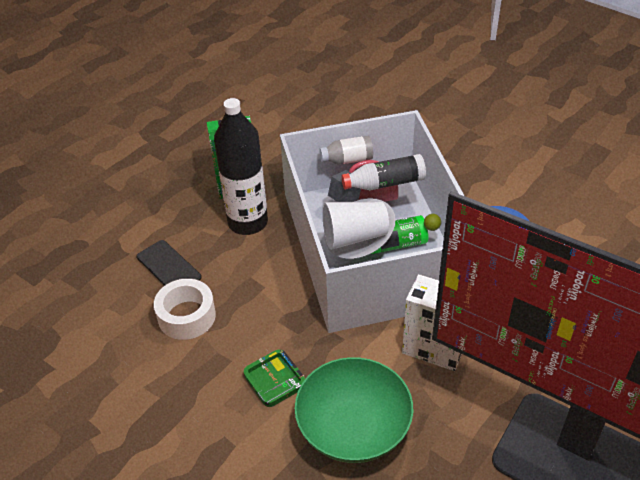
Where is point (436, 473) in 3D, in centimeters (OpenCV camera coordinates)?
(19.0, 38.1, 129.2)

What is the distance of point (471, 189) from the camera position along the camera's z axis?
176.1 cm

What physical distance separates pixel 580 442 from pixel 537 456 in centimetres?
7.4

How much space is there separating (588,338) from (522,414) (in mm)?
307

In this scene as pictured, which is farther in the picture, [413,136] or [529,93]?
[529,93]

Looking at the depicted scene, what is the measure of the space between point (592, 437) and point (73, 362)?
918 mm

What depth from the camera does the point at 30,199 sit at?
5.856ft

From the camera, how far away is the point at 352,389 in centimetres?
139.3

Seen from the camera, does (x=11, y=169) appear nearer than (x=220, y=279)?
No

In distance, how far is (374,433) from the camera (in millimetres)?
1342

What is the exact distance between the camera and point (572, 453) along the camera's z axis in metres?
1.298

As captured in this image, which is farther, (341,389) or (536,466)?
(341,389)

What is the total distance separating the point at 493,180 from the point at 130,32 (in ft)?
3.765

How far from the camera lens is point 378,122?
1678mm

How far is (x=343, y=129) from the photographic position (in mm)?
1668

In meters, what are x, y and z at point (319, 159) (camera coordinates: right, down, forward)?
(-0.001, -0.174, 1.711)

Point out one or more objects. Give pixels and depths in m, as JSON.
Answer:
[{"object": "bottle", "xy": [386, 173], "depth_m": 1.572}, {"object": "block", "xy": [340, 190], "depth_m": 1.617}]

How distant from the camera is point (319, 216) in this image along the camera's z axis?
1.713 metres
